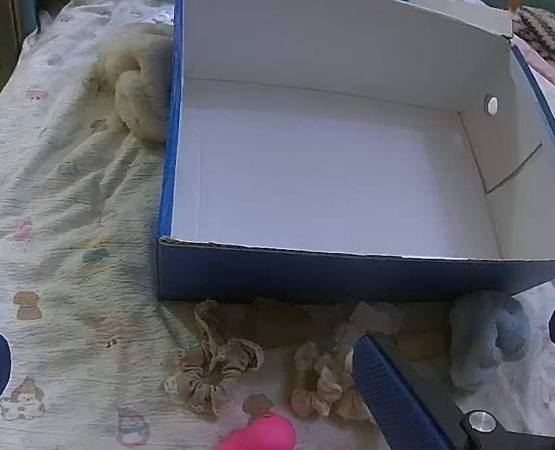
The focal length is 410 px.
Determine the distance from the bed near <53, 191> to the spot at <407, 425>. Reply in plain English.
In the real scene, the bed near <53, 191> and the spot at <407, 425> are separated by 12.5 in, point to point.
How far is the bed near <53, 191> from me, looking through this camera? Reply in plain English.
The depth of the bed near <53, 191> is 11.9 in.
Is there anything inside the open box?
No, the box looks empty.
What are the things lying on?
A pale patterned cloth, like a bedsheet
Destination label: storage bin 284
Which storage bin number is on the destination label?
The label says storage bin 284.
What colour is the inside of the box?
White
